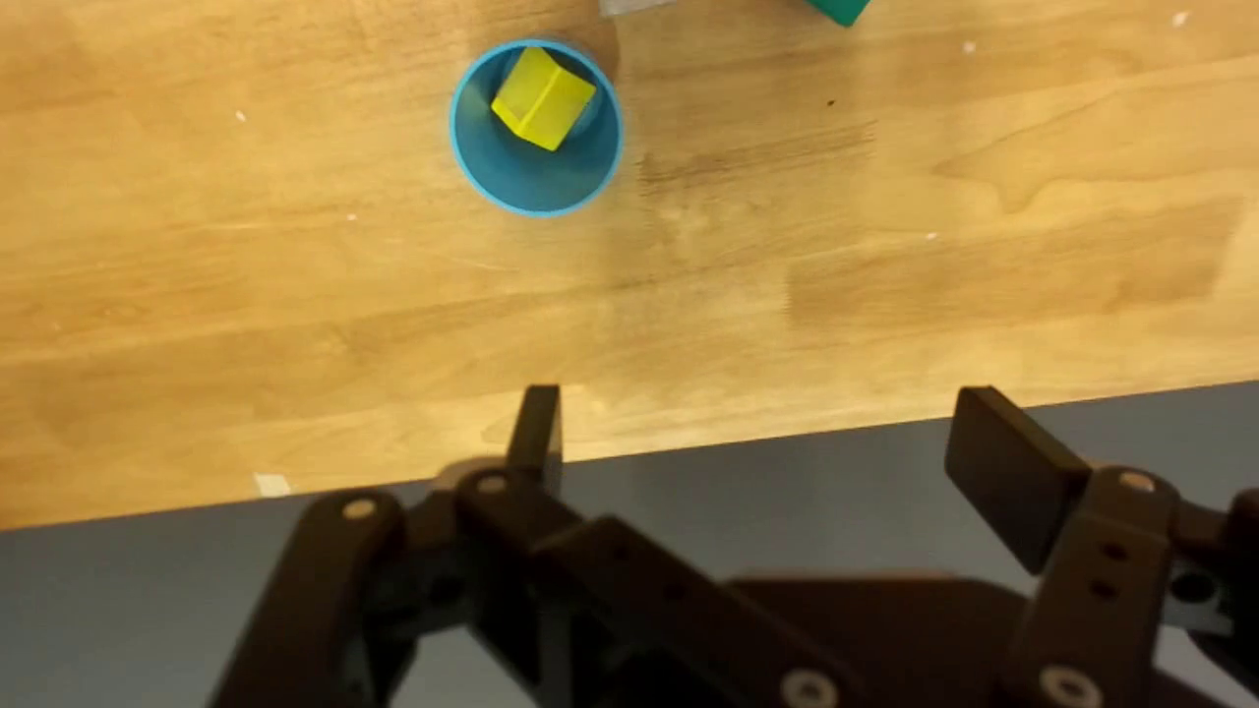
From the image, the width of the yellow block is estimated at 40 mm.
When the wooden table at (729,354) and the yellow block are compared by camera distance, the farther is the wooden table.
